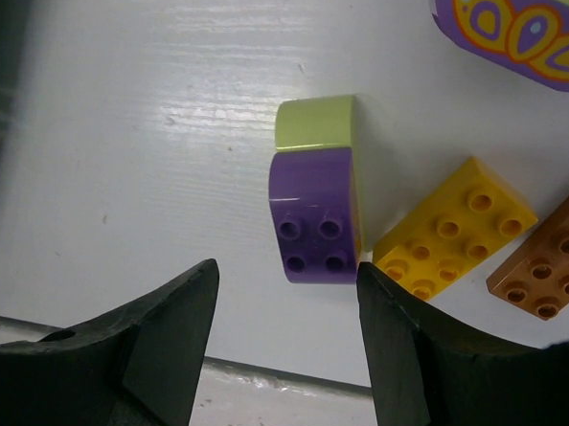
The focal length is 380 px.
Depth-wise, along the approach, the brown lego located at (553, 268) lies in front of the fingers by 0.6 centimetres.
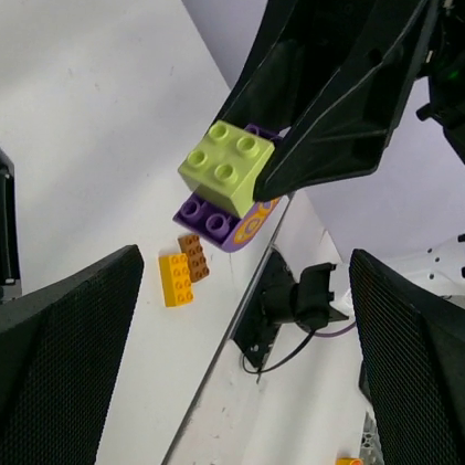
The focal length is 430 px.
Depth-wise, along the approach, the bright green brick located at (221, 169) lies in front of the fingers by 4.3 centimetres.
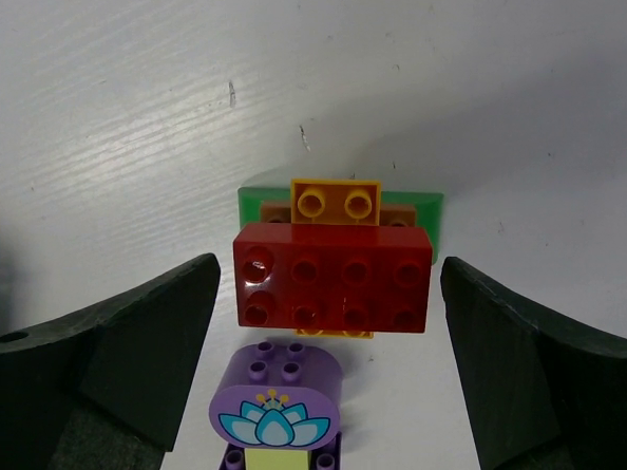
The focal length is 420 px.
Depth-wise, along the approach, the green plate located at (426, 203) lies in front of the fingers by 4.3 centimetres.
